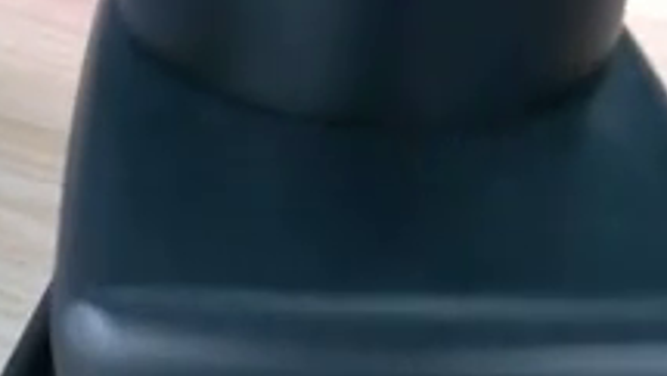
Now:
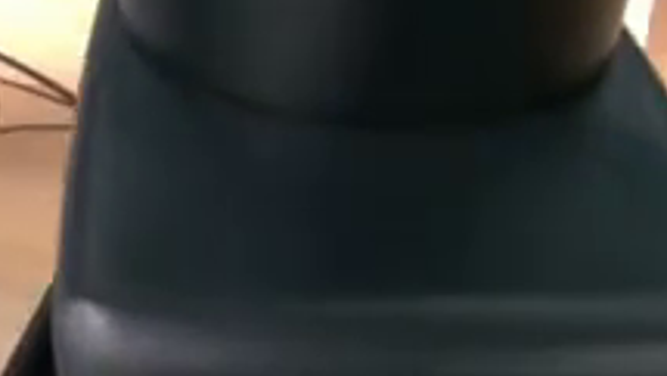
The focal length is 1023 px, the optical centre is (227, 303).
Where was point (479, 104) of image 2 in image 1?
on the gripper
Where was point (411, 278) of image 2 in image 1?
on the gripper
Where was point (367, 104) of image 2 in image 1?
on the gripper
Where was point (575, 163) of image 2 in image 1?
on the gripper
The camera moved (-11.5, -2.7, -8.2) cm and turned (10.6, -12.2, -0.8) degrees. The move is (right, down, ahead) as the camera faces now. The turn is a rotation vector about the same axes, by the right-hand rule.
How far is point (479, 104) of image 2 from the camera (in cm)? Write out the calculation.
In image 1: it moves with the camera, so can't triangulate
Depth ≈ 6.0 cm
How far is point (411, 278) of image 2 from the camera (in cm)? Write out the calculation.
In image 1: it moves with the camera, so can't triangulate
Depth ≈ 5.3 cm
